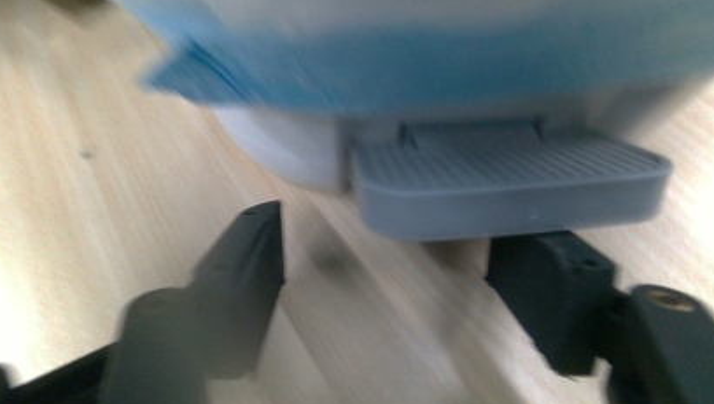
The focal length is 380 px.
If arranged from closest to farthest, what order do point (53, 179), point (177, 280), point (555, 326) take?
point (555, 326)
point (177, 280)
point (53, 179)

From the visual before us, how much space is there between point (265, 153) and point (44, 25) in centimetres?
12.8

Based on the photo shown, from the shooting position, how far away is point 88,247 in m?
0.116

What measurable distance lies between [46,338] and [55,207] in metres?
0.043

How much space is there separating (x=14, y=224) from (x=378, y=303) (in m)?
0.117

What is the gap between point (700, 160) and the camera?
137 mm

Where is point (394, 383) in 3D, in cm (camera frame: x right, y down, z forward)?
(1.0, 4.8, 10.0)

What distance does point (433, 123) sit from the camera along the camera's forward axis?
0.305ft

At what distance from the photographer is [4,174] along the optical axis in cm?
12.7

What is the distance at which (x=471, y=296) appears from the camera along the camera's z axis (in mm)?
105

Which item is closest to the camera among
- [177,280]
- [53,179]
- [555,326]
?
[555,326]

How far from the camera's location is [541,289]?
0.074 m

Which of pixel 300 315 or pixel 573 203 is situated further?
pixel 300 315

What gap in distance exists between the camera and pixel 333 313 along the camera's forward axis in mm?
109

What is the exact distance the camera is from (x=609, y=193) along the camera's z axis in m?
0.074

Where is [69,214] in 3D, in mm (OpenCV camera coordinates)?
(-93, 4, 121)

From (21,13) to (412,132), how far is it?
0.189 meters

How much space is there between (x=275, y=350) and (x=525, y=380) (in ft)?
0.214

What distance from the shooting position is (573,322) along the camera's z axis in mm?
68

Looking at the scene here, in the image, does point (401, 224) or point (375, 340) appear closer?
point (401, 224)

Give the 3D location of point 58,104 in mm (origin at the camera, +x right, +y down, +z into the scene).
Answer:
(-113, -37, 143)

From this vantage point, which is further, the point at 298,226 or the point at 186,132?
the point at 186,132

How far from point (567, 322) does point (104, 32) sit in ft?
0.654
